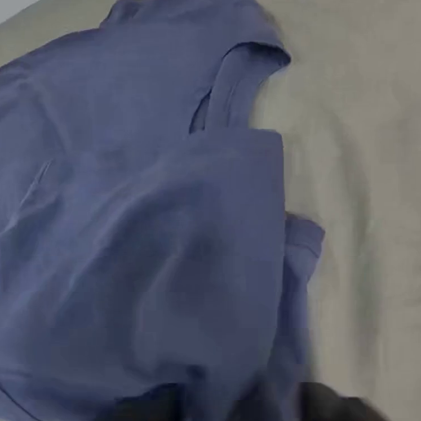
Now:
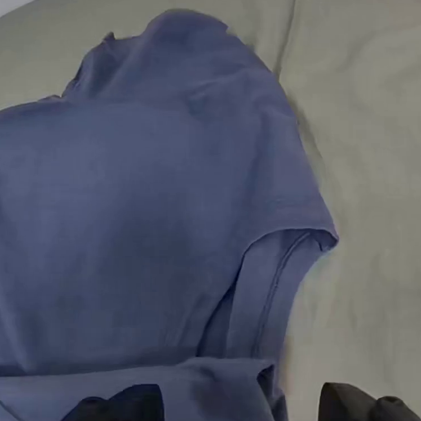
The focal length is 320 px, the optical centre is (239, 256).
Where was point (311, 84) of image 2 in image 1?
[277, 1]
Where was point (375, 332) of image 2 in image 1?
[319, 105]
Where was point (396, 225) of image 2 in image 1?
[335, 57]
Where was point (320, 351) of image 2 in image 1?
[276, 114]
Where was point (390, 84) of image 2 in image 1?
out of view
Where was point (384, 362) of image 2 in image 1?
[328, 120]
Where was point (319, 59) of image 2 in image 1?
out of view
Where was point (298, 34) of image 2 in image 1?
out of view
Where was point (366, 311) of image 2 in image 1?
[311, 95]
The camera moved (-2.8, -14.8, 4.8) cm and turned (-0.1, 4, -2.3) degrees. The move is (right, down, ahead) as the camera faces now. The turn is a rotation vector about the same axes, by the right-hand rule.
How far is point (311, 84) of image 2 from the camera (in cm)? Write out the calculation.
Match in image 1: (277, 1)
Lens distortion: too large to triangulate
Estimated depth ≈ 25.4 cm
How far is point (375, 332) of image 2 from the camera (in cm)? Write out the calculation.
Match in image 1: (319, 105)
Lens distortion: too large to triangulate
Estimated depth ≈ 16.3 cm
